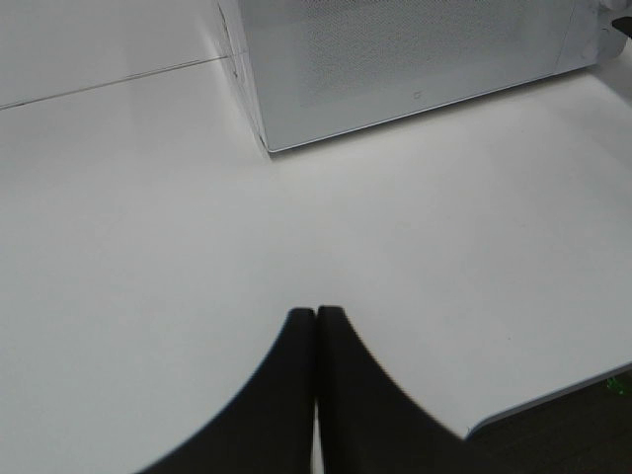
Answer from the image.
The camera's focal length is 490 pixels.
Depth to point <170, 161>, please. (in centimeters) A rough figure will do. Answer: It's 54 centimeters away.
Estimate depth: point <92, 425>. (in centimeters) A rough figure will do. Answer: The depth is 35 centimeters.
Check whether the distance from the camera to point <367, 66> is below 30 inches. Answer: yes
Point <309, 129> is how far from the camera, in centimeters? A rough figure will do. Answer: That's 50 centimeters.
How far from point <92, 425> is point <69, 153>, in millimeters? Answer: It's about 332 millimeters.
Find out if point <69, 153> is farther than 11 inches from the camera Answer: yes
